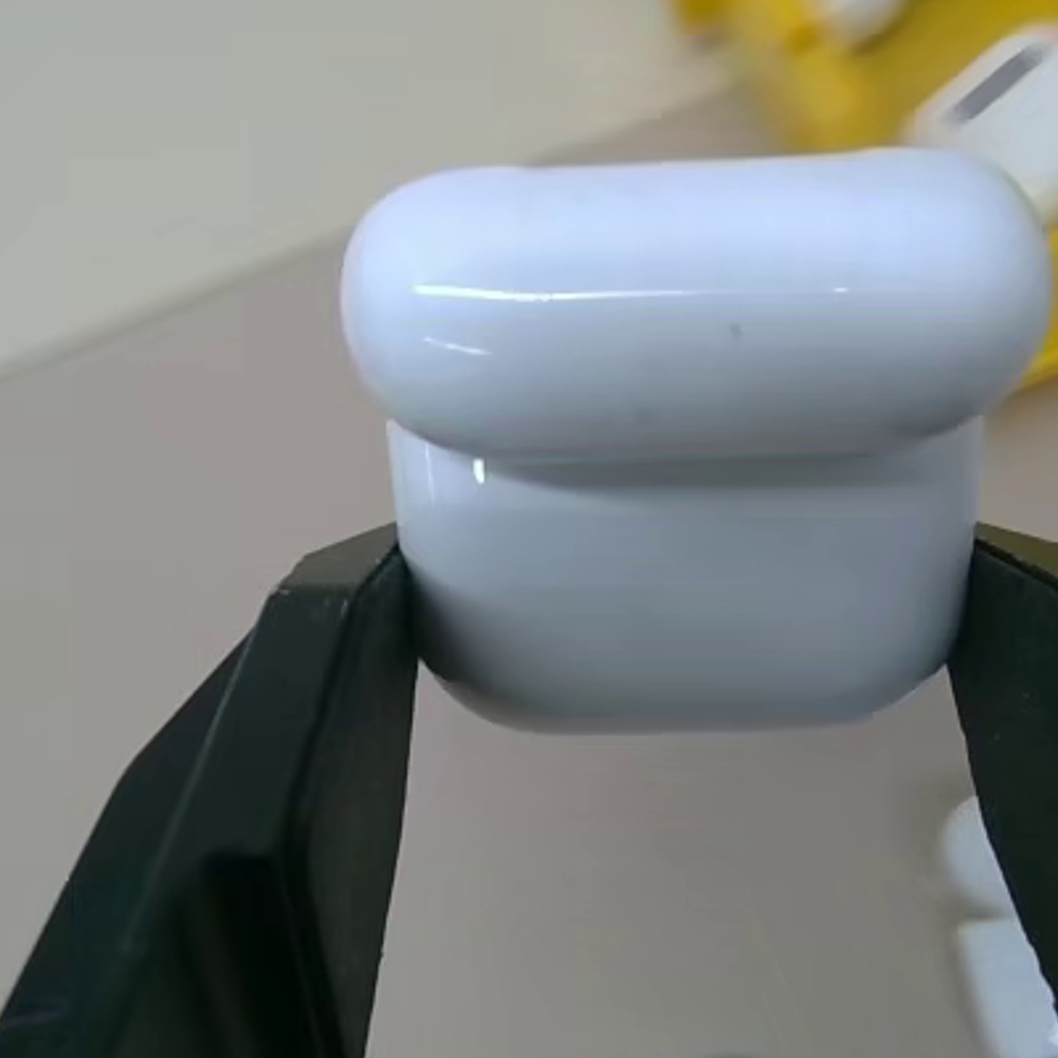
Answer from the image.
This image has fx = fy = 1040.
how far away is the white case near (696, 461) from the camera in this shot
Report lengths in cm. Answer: roughly 8.0 cm
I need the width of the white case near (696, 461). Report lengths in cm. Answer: roughly 4.6 cm
